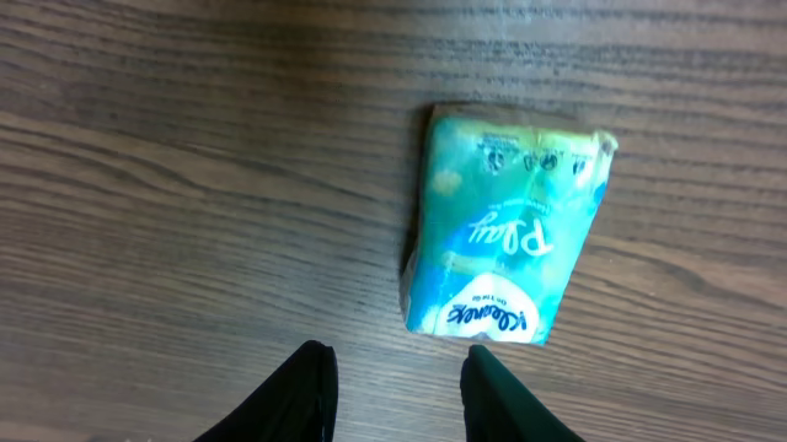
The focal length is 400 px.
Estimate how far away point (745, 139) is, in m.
0.133
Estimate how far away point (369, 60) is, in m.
0.123
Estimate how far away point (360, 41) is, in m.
0.121
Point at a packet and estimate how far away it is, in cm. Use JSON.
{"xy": [518, 165], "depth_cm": 10.9}
